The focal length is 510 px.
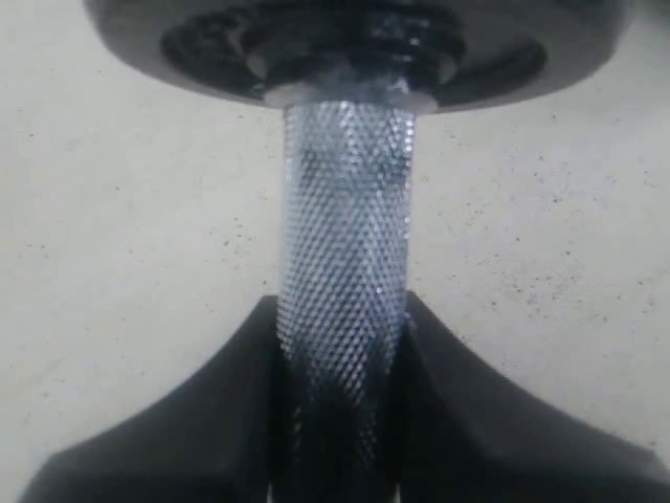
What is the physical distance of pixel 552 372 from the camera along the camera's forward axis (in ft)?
0.58

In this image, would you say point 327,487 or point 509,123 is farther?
point 509,123

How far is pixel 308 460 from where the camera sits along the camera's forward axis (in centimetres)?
9.3

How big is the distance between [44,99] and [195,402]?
224 millimetres

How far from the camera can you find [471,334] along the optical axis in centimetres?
18.2

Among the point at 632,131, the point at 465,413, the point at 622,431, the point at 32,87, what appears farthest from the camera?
the point at 32,87

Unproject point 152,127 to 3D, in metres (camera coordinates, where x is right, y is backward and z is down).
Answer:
(-0.079, -0.228, -0.044)

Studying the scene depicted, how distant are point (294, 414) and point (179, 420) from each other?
3.1 cm

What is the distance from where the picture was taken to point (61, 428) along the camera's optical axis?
0.18 meters

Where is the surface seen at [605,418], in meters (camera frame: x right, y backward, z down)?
(0.089, -0.170, 0.062)

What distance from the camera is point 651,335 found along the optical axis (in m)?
0.18

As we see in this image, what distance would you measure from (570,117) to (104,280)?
0.642ft

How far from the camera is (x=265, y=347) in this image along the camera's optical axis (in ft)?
0.31

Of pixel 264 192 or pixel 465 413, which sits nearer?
pixel 465 413

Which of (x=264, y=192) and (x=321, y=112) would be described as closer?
(x=321, y=112)

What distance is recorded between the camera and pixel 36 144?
0.23 meters

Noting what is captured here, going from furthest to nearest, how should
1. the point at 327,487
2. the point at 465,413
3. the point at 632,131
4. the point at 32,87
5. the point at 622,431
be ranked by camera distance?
the point at 32,87 > the point at 632,131 > the point at 622,431 > the point at 327,487 > the point at 465,413

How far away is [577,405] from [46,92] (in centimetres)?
25.9

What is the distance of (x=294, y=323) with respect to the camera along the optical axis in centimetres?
9.6

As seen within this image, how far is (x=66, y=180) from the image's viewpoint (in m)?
0.22

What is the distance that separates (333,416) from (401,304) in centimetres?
2.4

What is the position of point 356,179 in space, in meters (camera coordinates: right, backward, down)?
(0.004, -0.093, -0.009)

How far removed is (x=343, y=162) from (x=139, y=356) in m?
0.14
